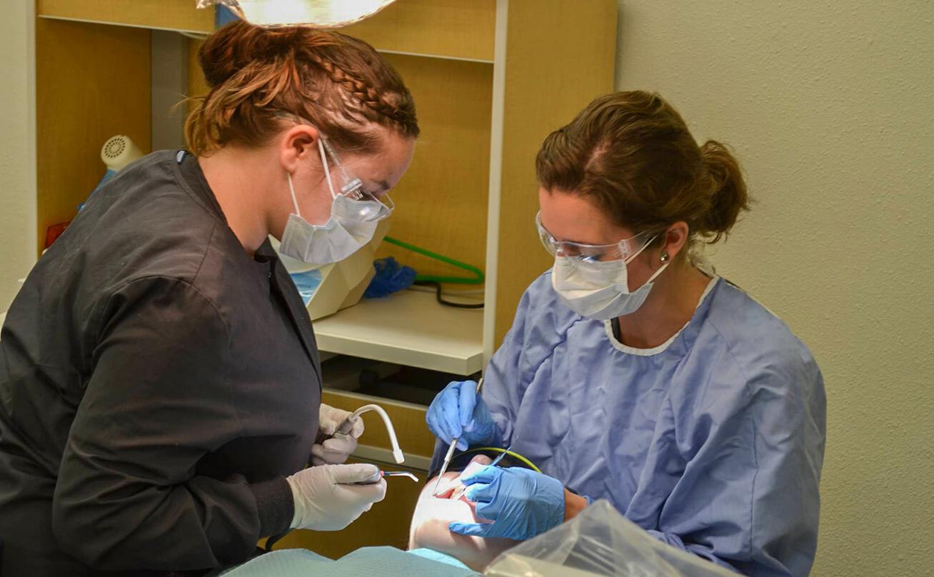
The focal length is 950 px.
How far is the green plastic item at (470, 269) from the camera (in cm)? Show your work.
Opposite edges: (383, 240), (484, 275)
Actual size ≈ 26.5 cm
Apparent size = sqrt((484 - 383)^2 + (275 - 240)^2) = 107 px
Distance from the camera = focal length * actual size / apparent size = 950 * 26.5 / 107 = 235.3 cm
